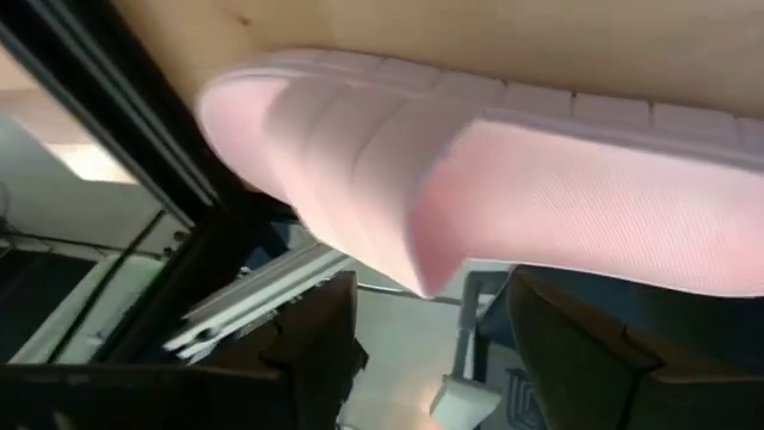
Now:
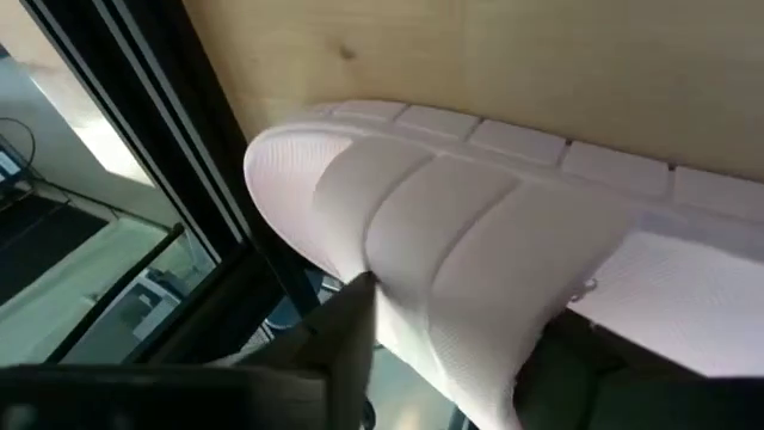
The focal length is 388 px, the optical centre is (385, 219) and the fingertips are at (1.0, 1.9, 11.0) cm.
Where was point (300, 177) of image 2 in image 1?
[247, 117]
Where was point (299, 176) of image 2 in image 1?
[246, 116]
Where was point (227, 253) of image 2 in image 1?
[199, 218]
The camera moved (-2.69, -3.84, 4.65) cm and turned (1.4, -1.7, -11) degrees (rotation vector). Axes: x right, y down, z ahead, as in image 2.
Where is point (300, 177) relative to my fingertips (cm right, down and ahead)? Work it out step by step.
In image 1: (247, 117)
Lens distortion: small
With the camera's turn undone = (247, 117) rotated by (-1.4, 1.7, 11) degrees = (281, 105)
Shift in y = 105 - 177 = -72 px
Pixels from centre = 105 - 219 = -114 px
Depth = (focal length * move down - pixels from centre * move ahead) / shift = (388 * (-3.84) - (-114) * 4.65) / (-72) = (-1489.92 - (-530.1)) / (-72) = -959.82 / (-72) = 13.3 cm
Right of the camera = (x - centre x) * depth / focal length = (300 - 385) * 13.3 / 388 = -2.9 cm
Down from the camera = (y - centre y) * depth / focal length = (177 - 219) * 13.3 / 388 = -1.4 cm
From the fingertips = (right, down, depth) - fingertips = (-2.9, -1.4, 13.3) - (1.0, 1.9, 11.0) = (-3.9, -3.3, 2.3) cm
If I closed now, would that point be between the fingertips? no
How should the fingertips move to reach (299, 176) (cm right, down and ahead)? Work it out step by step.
In image 1: (246, 116)
Lens distortion: small
With the camera's turn undone = (246, 116) rotated by (-1.4, 1.7, 11) degrees = (281, 104)
Shift in y = 104 - 176 = -72 px
Pixels from centre = 104 - 219 = -115 px
Depth = (focal length * move down - pixels from centre * move ahead) / shift = (388 * (-3.84) - (-115) * 4.65) / (-72) = (-1489.92 - (-534.75)) / (-72) = -955.17 / (-72) = 13.3 cm
Right of the camera = (x - centre x) * depth / focal length = (299 - 385) * 13.3 / 388 = -2.9 cm
Down from the camera = (y - centre y) * depth / focal length = (176 - 219) * 13.3 / 388 = -1.5 cm
From the fingertips = (right, down, depth) - fingertips = (-2.9, -1.5, 13.3) - (1.0, 1.9, 11.0) = (-3.9, -3.4, 2.3) cm
If I closed now, would that point be between the fingertips? no
